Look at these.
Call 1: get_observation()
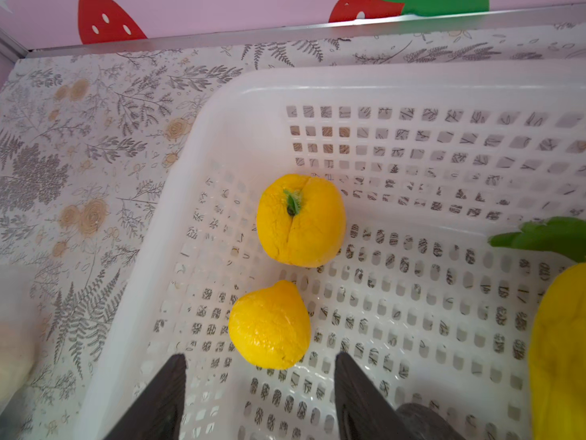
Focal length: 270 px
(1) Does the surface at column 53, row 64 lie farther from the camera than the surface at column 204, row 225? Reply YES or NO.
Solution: YES
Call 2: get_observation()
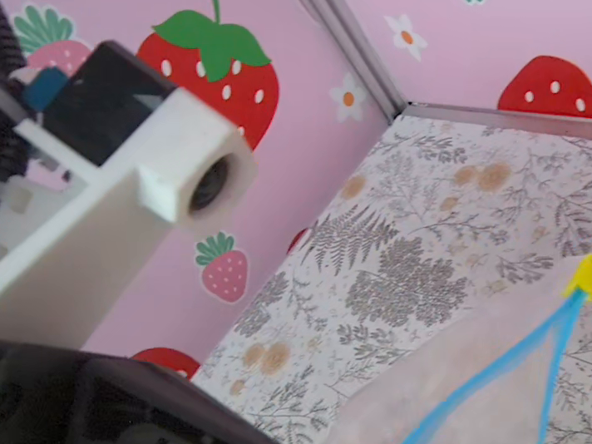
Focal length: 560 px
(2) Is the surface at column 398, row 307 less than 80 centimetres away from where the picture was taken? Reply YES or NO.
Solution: YES
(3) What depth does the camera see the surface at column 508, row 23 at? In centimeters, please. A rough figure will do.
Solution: ~57 centimetres
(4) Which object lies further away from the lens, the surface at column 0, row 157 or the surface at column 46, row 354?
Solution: The surface at column 0, row 157
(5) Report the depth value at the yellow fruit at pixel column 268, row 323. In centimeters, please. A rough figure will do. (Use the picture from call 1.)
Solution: ~17 centimetres
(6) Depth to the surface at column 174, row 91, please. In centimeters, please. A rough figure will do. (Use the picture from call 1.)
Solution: ~33 centimetres
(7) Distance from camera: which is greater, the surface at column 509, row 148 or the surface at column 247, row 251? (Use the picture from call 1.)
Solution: The surface at column 247, row 251
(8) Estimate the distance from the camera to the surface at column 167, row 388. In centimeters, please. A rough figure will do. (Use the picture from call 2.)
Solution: ~16 centimetres
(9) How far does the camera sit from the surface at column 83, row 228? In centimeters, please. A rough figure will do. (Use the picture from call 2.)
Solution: ~17 centimetres
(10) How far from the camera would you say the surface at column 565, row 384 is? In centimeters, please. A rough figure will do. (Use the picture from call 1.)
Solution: ~14 centimetres
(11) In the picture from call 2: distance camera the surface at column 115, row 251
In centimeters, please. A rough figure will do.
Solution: ~18 centimetres
